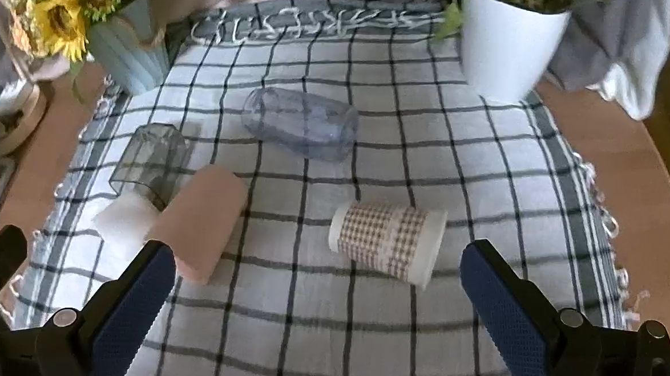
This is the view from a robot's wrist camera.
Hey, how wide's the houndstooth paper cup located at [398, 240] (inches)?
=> Somewhere near 2.2 inches.
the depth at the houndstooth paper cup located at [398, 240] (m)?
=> About 0.264 meters.
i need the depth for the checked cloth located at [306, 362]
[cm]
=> It's roughly 25.9 centimeters from the lens.
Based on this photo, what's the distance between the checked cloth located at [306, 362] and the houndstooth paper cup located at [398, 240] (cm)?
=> approx 13.3 centimeters
